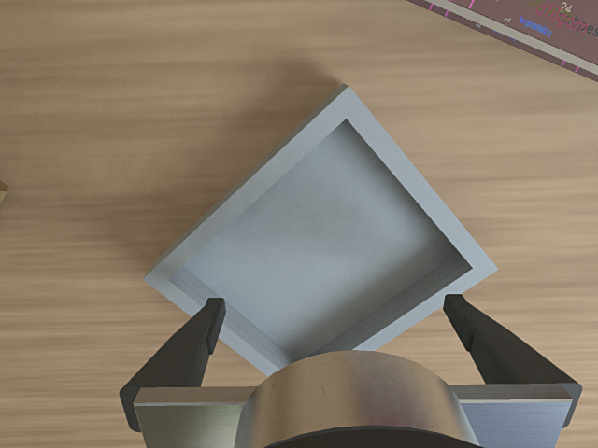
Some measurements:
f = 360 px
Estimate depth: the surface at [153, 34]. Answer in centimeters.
13.6 centimeters
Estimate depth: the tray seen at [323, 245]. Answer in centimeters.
16.8 centimeters
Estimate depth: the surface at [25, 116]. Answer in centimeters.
14.9 centimeters
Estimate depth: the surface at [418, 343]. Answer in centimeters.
19.6 centimeters
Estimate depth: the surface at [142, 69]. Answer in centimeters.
14.1 centimeters
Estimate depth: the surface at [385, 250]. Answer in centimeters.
16.9 centimeters
